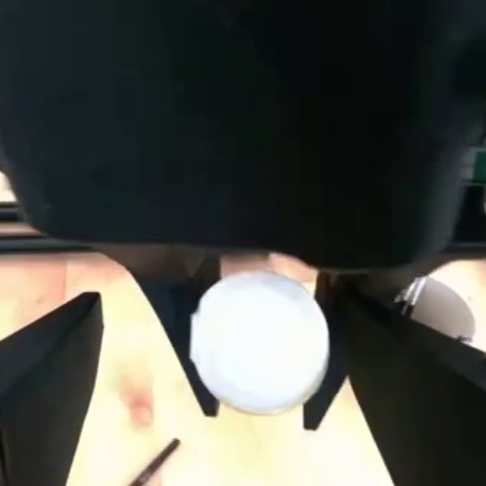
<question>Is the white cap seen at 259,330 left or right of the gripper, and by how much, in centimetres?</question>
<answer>0.5 to the right</answer>
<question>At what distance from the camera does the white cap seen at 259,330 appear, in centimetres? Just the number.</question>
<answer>9.5</answer>
